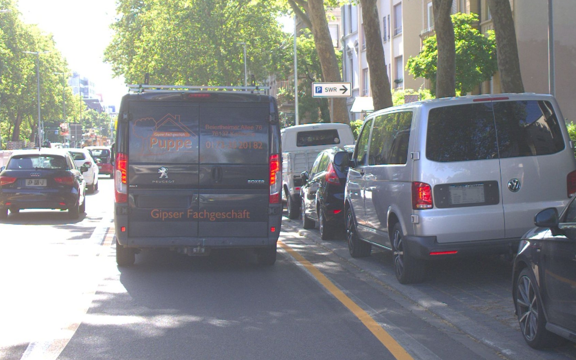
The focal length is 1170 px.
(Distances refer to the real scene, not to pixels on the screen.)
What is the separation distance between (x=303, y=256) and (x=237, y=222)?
2.63 m

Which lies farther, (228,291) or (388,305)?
(228,291)

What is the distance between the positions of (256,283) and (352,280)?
1113 mm

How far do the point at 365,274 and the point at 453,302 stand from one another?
2861 mm

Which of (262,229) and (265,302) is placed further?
(262,229)

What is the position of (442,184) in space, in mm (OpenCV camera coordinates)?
(1560, 42, 11822)

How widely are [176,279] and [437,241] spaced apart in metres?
3.28

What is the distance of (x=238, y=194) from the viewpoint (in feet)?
45.0

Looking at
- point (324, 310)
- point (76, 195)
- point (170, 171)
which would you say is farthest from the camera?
point (76, 195)

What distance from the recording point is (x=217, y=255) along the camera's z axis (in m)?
13.7

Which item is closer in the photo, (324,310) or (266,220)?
(324,310)

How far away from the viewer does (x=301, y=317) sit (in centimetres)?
1051

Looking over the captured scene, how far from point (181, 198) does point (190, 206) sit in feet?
0.59

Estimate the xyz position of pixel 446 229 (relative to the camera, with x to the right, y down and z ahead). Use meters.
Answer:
(1.59, 0.49, 11.78)

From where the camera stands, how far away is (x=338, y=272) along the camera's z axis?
1428 cm

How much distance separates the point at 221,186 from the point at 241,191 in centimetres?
25

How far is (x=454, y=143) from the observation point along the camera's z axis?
11868 mm

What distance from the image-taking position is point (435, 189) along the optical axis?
11.8 m

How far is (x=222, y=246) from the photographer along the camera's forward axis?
44.8 ft

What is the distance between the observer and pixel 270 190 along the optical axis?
13.7m

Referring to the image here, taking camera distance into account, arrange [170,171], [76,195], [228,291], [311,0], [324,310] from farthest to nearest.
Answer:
[311,0], [76,195], [170,171], [228,291], [324,310]

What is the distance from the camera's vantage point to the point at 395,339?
30.8 ft

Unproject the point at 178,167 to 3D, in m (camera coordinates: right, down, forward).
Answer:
(-1.27, -0.14, 13.63)
